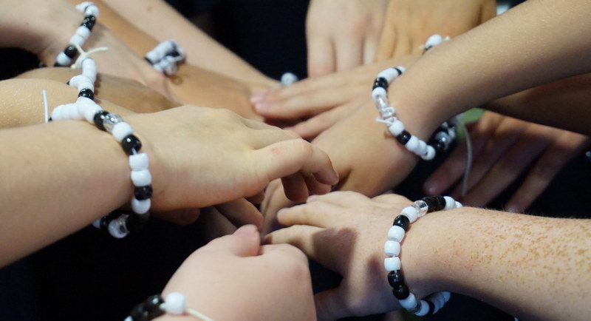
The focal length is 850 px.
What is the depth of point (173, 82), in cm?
57.5
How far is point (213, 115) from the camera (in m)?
0.429
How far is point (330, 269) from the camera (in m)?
0.459
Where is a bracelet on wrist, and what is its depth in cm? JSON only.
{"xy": [395, 252], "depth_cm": 42.0}
